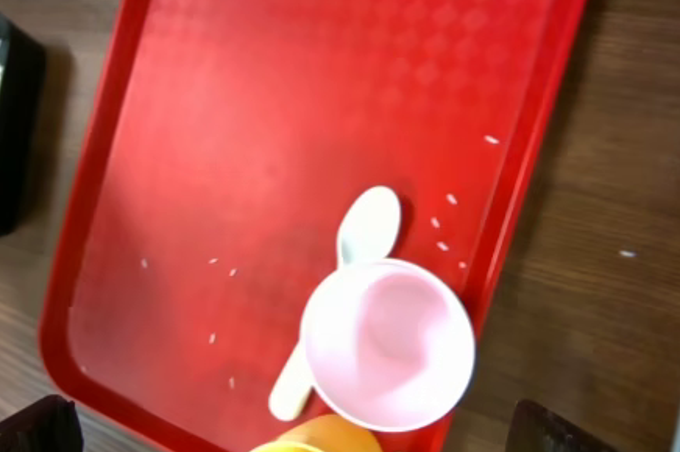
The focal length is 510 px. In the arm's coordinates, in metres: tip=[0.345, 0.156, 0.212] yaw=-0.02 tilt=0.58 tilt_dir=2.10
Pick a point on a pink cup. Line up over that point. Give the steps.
Pink cup: at (384, 324)
Going straight down, the gripper lands at: (408, 317)
Gap right in the image ≈ -0.015 m
Gap up in the image ≈ -0.005 m
Image right, in the arm's axes = (cos(yaw), sin(yaw)) = (cos(-0.02), sin(-0.02)) = (1.000, -0.020)
Image up, in the arm's axes = (-sin(yaw), cos(yaw)) = (0.020, 1.000)
Move = gap right × image right + gap up × image up = -0.015 × (1.000, -0.020) + (-0.005) × (0.020, 1.000) = (-0.015, -0.005) m
Goal = tip + move = (0.345, 0.156) + (-0.015, -0.005) = (0.330, 0.151) m
Distance to move = √((-0.015)² + (-0.005)²) = 0.016 m
Lined up before the move (within 0.02 m)? 0.016 < 0.02, so yes
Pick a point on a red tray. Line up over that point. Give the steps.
Red tray: at (315, 80)
Going straight down, the gripper lands at: (408, 317)
Gap right in the image ≈ -0.058 m
Gap up in the image ≈ 0.150 m
Image right, in the arm's axes = (cos(yaw), sin(yaw)) = (cos(-0.02), sin(-0.02)) = (1.000, -0.020)
Image up, in the arm's axes = (-sin(yaw), cos(yaw)) = (0.020, 1.000)
Move = gap right × image right + gap up × image up = -0.058 × (1.000, -0.020) + 0.150 × (0.020, 1.000) = (-0.055, 0.151) m
Goal = tip + move = (0.345, 0.156) + (-0.055, 0.151) = (0.290, 0.307) m
Distance to move = √((-0.055)² + 0.151²) = 0.161 m
Lined up before the move (within 0.02 m)? 0.161 ≥ 0.02, so no
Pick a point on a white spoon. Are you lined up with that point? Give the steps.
White spoon: at (371, 223)
Going straight down, the gripper lands at: (408, 317)
Gap right in the image ≈ -0.020 m
Gap up in the image ≈ 0.055 m
Image right, in the arm's axes = (cos(yaw), sin(yaw)) = (cos(-0.02), sin(-0.02)) = (1.000, -0.020)
Image up, in the arm's axes = (-sin(yaw), cos(yaw)) = (0.020, 1.000)
Move = gap right × image right + gap up × image up = -0.020 × (1.000, -0.020) + 0.055 × (0.020, 1.000) = (-0.019, 0.055) m
Goal = tip + move = (0.345, 0.156) + (-0.019, 0.055) = (0.326, 0.211) m
Distance to move = √((-0.019)² + 0.055²) = 0.058 m
Lined up (within 0.02 m)? 0.058 ≥ 0.02, so no
